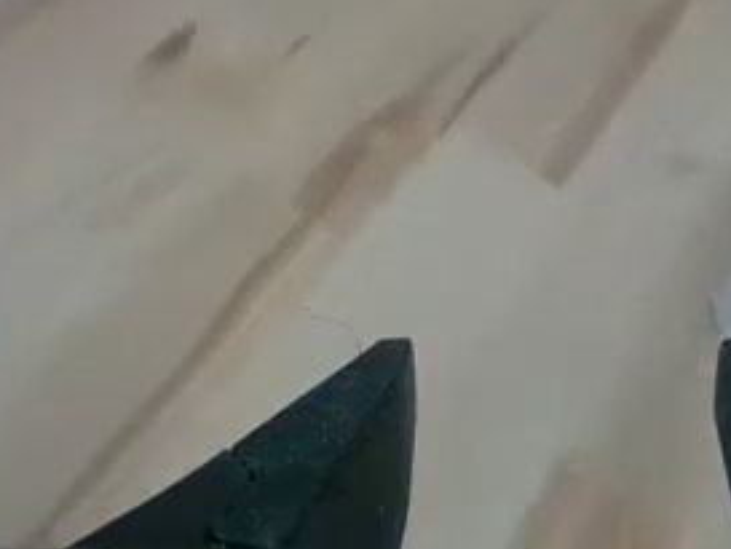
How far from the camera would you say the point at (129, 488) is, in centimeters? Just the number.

23.1

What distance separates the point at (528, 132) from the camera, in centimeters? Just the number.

30.1

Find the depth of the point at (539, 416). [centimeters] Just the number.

25.8

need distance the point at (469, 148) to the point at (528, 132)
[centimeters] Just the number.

2.5

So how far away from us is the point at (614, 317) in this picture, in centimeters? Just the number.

27.6

